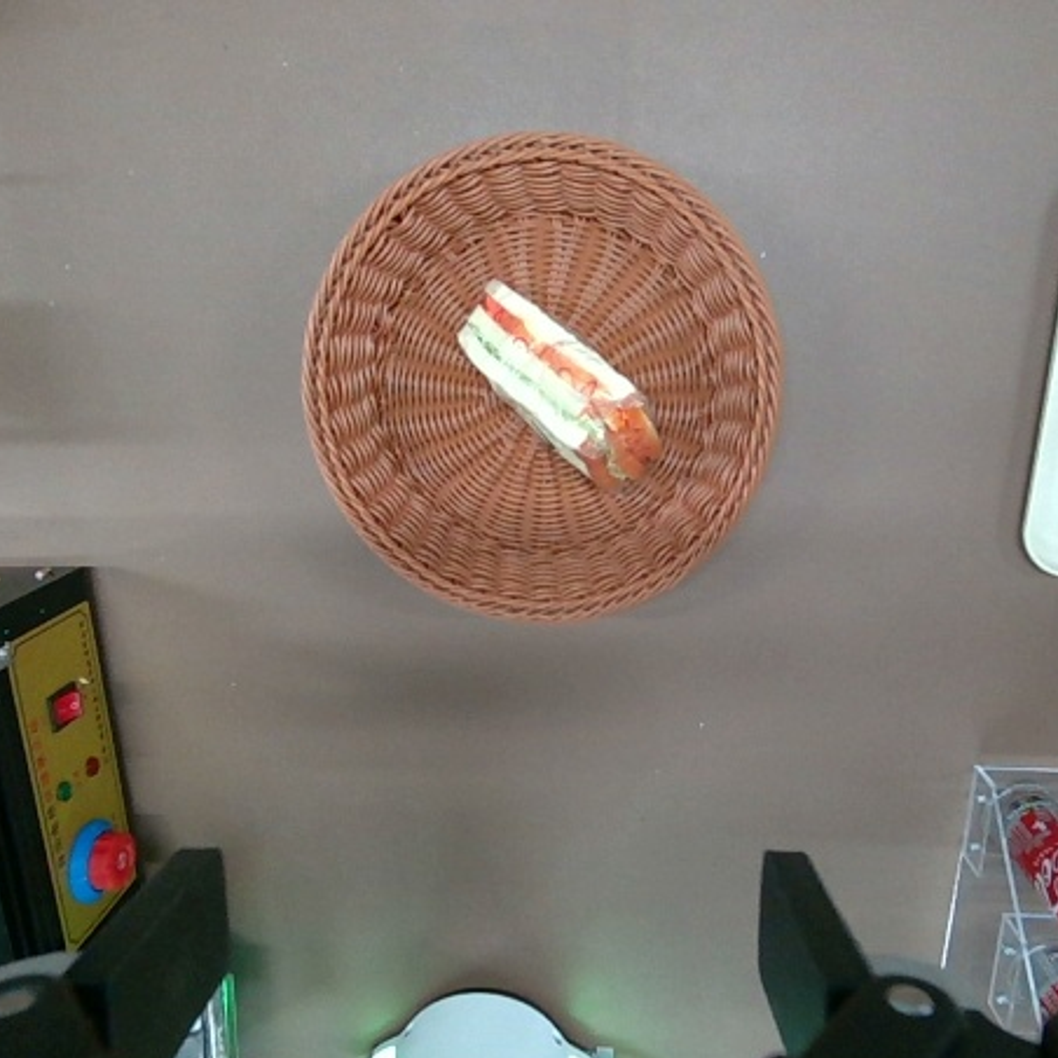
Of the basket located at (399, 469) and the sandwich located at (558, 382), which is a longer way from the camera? The basket
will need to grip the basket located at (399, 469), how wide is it Approximately 29.3 cm
